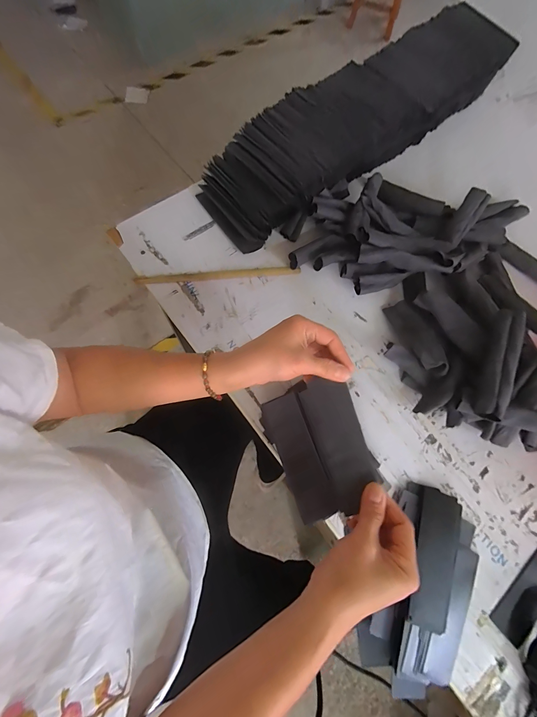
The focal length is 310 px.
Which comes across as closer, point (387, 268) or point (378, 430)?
point (378, 430)

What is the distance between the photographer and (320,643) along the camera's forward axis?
10.23 inches

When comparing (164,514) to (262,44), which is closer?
(164,514)

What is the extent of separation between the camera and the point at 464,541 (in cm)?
41.3

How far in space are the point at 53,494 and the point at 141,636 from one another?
19.2 centimetres

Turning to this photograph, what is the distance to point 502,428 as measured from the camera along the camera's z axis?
0.424 meters

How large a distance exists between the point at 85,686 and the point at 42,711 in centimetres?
2.3

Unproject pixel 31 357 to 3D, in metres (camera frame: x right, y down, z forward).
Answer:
(-0.216, -0.001, 0.280)

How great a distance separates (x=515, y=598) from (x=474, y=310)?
38.6 cm

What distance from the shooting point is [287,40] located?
1945 mm

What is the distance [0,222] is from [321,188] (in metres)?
1.936

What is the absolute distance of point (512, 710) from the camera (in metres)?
0.369

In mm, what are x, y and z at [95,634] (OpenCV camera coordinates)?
(-114, 180, 203)

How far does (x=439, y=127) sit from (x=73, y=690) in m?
0.966

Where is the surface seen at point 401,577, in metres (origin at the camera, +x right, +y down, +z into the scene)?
(0.114, 0.187, 0.268)

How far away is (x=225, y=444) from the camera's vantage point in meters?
0.594

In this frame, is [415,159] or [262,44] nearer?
[415,159]

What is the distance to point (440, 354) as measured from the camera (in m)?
0.445

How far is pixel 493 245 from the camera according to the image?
54.3 centimetres

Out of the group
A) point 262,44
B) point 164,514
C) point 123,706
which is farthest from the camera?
point 262,44

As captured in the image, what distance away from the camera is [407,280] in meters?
0.582

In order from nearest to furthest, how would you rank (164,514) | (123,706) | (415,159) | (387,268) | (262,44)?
1. (123,706)
2. (164,514)
3. (387,268)
4. (415,159)
5. (262,44)

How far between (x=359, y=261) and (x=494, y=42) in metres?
0.566
